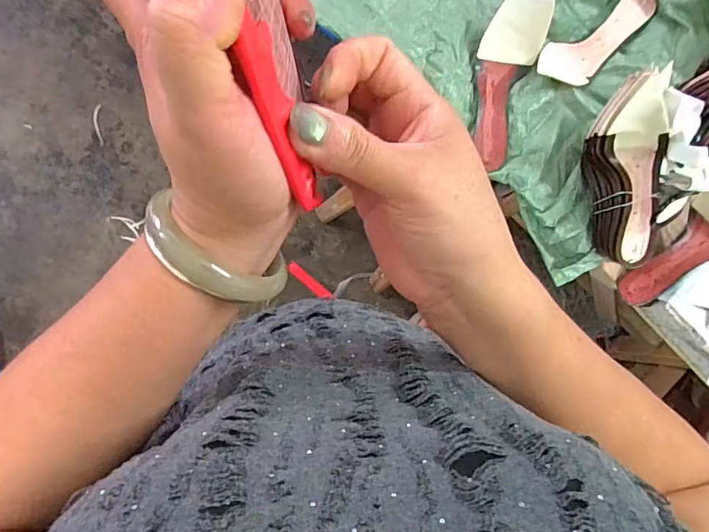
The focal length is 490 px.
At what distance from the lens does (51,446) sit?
0.222 metres

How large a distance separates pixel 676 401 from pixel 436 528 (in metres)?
1.354

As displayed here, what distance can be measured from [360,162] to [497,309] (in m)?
0.094

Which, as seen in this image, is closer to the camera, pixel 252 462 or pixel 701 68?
pixel 252 462

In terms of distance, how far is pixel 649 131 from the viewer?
24.34 inches

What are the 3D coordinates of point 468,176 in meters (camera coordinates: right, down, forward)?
(0.049, -0.038, 0.212)

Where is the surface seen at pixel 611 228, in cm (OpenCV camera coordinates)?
(35.4, -5.1, 65.9)

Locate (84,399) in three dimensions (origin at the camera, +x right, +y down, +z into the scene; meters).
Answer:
(-0.122, 0.061, 0.223)

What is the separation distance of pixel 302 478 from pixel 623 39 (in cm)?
80.4

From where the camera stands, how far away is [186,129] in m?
0.165

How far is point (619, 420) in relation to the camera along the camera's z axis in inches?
10.32

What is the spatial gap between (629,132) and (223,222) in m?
0.602

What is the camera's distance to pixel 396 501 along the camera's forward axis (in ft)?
0.566

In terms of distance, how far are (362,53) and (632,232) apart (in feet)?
1.847

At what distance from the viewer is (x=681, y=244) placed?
69.6cm

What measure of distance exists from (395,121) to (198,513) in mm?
177

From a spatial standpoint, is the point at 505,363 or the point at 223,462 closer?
the point at 223,462

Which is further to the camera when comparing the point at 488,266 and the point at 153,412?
the point at 153,412

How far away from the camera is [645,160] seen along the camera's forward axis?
25.13 inches

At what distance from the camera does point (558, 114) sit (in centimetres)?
71.6

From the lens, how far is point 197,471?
17.2cm

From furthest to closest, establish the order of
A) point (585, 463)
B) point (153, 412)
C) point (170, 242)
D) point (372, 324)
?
point (372, 324)
point (153, 412)
point (170, 242)
point (585, 463)

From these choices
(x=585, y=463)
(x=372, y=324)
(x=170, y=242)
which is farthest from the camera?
(x=372, y=324)
